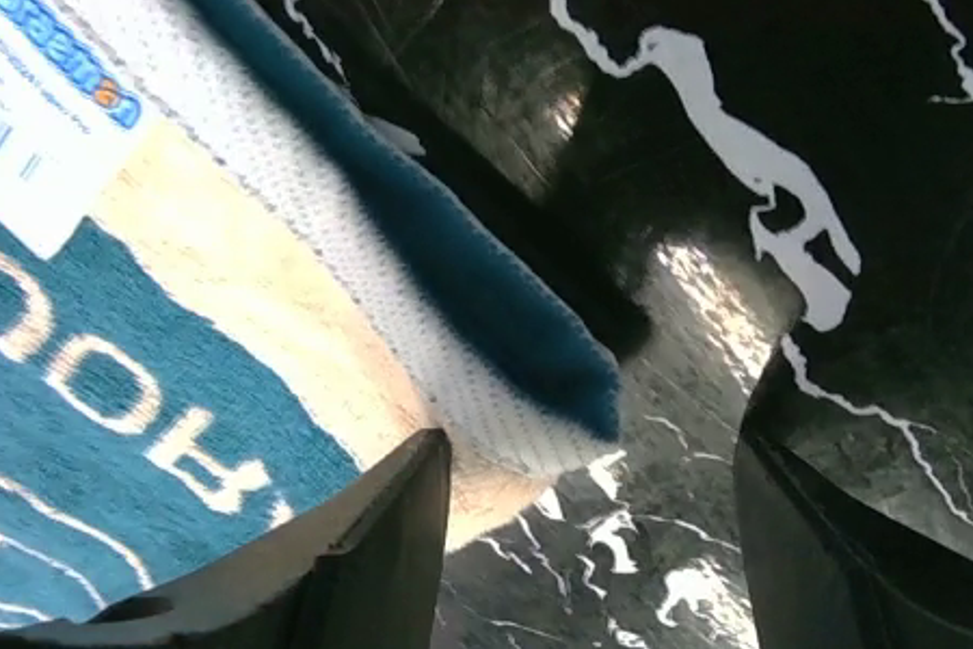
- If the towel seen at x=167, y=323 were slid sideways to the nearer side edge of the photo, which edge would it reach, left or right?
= left
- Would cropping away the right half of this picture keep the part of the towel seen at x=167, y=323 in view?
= yes
